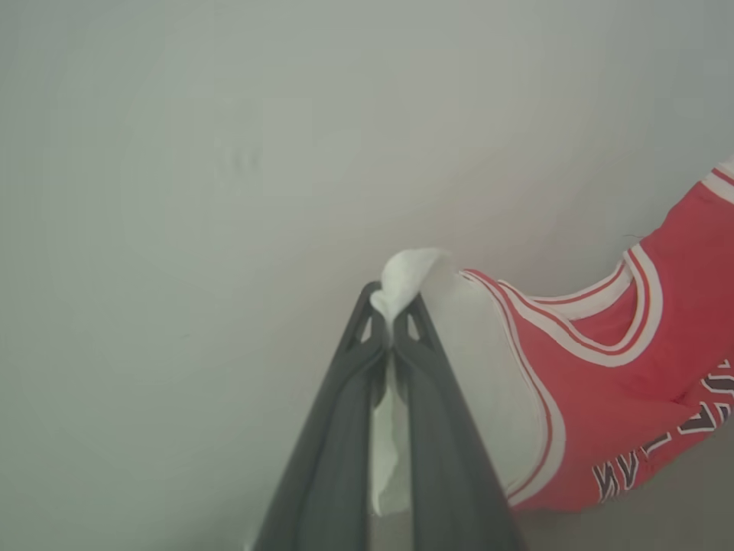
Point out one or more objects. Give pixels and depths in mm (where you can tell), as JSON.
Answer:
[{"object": "pale wall", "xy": [149, 192], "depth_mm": 280}, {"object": "garment", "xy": [684, 343]}]

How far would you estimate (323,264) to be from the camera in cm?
34.2

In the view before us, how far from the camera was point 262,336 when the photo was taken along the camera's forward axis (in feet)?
1.199

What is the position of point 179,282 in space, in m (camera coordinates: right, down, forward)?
(-0.152, 0.006, 0.320)

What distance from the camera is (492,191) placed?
1.128ft

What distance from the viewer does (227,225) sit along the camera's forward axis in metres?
0.305

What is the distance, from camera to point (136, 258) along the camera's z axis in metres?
0.302

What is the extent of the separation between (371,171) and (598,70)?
0.747 ft

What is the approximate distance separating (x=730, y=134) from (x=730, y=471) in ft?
1.258

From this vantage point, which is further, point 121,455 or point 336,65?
point 121,455

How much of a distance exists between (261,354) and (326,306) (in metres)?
0.080

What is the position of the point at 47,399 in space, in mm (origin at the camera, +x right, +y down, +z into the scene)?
(-279, 108, 346)

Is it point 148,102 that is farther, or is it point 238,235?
point 238,235

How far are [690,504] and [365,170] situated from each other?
336mm

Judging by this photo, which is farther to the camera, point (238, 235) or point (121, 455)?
point (121, 455)

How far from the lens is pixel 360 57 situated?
264mm

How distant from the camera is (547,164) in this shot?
0.342m

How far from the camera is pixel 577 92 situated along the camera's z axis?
31.2 cm
